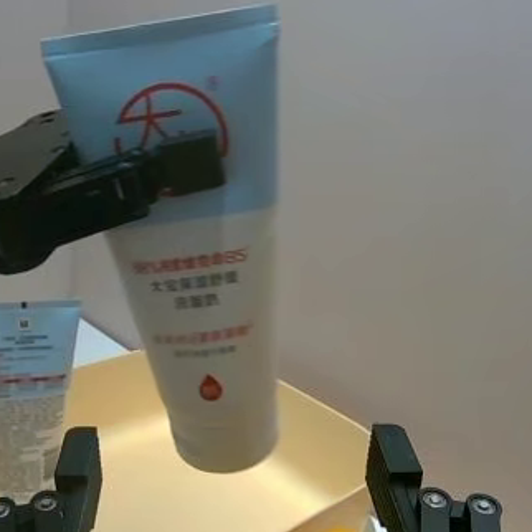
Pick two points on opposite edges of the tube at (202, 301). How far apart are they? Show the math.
Real span ~ 17.3 cm
Edges: (158, 23), (230, 470)
Span in pixels = sqrt((230 - 158)**2 + (470 - 23)**2) = 453 px
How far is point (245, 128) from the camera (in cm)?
20.8
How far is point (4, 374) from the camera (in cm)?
42.4
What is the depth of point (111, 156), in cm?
21.3
